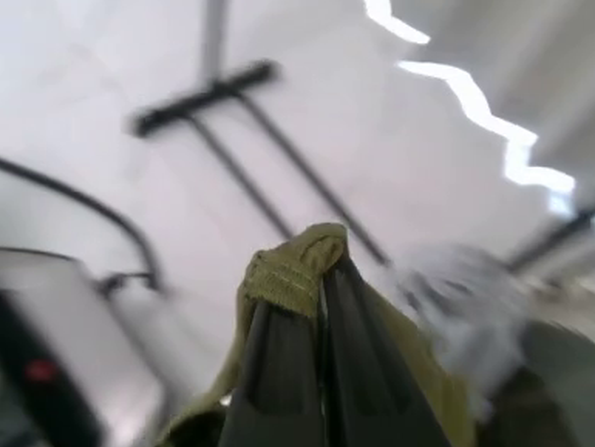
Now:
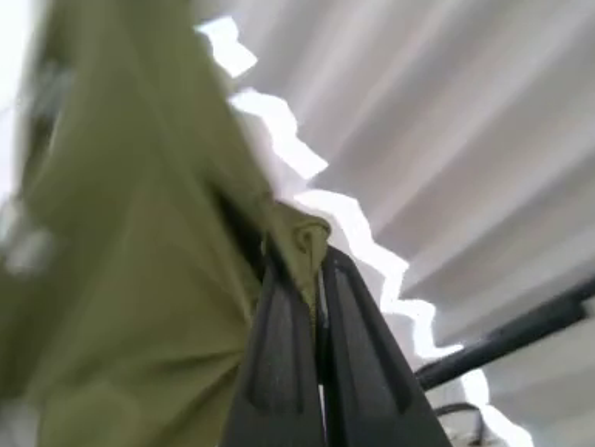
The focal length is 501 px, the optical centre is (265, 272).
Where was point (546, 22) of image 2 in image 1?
out of view
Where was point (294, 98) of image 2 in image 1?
out of view
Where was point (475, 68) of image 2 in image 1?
out of view
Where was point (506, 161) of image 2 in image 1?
out of view
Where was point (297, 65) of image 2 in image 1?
out of view
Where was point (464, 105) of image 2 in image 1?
out of view
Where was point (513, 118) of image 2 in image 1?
out of view
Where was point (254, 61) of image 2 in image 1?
out of view
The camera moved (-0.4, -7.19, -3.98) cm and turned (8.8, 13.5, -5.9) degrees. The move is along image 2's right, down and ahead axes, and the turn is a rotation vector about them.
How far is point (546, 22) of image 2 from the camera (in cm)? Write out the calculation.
In image 1: out of view, so can't triangulate
Depth ≈ 101.0 cm
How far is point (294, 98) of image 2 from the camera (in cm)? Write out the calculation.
In image 1: out of view, so can't triangulate
Depth ≈ 154.3 cm
